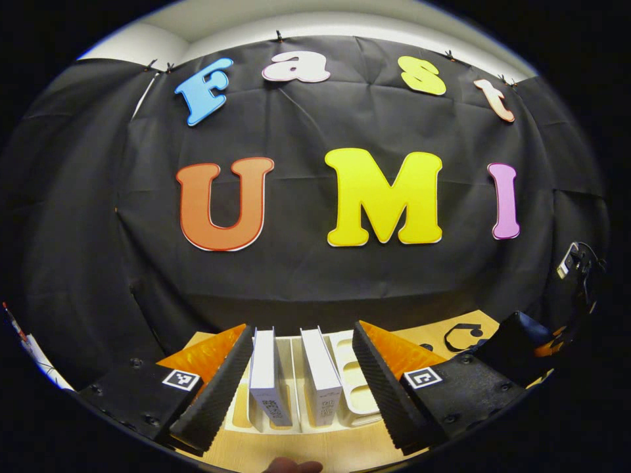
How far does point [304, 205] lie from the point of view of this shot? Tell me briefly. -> 0.519 m from the camera.
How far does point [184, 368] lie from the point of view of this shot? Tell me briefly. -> 0.071 m from the camera.
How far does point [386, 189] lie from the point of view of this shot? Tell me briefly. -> 0.493 m from the camera.
